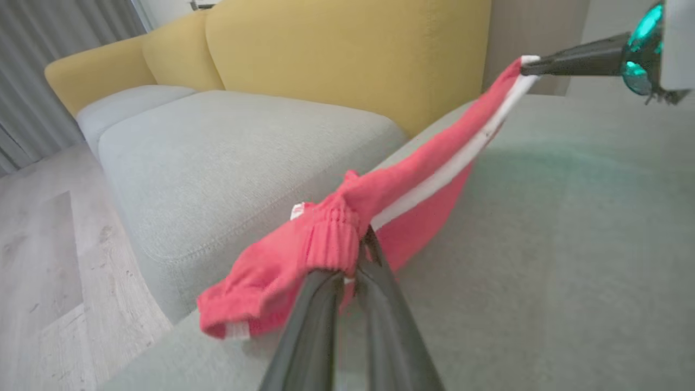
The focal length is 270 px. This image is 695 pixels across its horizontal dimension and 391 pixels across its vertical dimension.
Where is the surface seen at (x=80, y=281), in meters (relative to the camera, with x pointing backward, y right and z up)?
(-0.853, -0.904, -0.247)

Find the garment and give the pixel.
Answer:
(429, 163)

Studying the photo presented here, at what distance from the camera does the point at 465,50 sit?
23.76 inches

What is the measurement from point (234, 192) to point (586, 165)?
46.2cm

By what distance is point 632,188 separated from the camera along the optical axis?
0.238 metres

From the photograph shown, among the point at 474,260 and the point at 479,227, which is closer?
the point at 474,260

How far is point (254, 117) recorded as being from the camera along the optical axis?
662 millimetres

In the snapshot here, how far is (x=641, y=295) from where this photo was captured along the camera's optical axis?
0.532 feet

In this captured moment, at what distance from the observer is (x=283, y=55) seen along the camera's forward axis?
846 millimetres

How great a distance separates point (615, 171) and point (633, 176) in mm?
15

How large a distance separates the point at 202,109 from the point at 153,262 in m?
0.643

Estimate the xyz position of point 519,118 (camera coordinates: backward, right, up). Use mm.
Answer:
(-397, 262, 137)

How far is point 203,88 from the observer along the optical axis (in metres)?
1.401

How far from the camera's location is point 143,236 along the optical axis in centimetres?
40.7

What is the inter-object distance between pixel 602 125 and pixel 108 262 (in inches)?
53.19

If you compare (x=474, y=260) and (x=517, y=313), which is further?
(x=474, y=260)

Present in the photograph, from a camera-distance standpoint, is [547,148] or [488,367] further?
[547,148]

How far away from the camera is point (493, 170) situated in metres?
0.295
